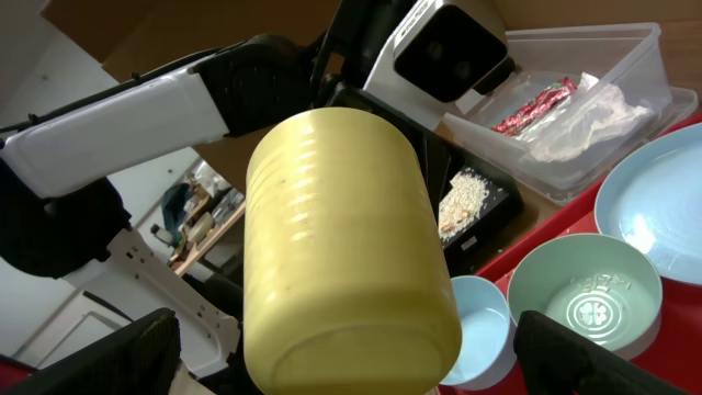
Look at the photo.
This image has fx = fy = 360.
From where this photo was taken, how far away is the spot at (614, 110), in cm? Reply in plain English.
The spot at (614, 110) sits about 40 centimetres away.
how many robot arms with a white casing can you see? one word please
one
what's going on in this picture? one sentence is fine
a yellow cup is up close in front of the camera, with a robot arm behind it and some pastel dishes on a red surface next to a clear plastic container.
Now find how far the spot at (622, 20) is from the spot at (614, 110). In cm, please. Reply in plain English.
Best guess: 29 centimetres.
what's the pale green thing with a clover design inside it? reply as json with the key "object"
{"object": "bowl"}
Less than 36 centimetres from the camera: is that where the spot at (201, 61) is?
Yes
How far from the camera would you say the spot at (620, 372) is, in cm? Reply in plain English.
The spot at (620, 372) sits about 6 centimetres away.
